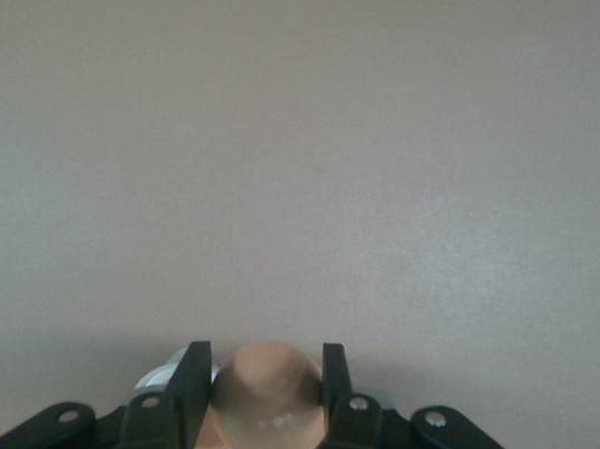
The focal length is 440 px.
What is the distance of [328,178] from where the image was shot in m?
0.253

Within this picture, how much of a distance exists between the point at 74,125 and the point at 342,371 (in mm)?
239

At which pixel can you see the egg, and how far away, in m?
(267, 402), 0.144 m

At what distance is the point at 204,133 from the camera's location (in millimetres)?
267

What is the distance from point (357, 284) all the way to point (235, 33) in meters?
0.178

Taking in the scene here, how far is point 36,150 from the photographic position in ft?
0.909

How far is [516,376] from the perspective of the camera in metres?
0.221

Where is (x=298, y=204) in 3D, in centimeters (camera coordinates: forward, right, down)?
(25.2, -0.1, -1.2)

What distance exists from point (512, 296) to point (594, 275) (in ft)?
0.144

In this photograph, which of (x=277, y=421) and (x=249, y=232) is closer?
(x=277, y=421)

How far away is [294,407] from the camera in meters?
0.145

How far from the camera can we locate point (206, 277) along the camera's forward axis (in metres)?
0.249

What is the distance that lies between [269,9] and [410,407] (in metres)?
0.253

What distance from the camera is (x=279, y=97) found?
0.267m

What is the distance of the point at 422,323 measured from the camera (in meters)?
0.231

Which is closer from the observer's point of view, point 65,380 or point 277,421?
point 277,421

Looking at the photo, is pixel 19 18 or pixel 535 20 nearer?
pixel 535 20

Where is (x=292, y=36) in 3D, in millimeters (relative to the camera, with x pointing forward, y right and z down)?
(274, -5, -120)
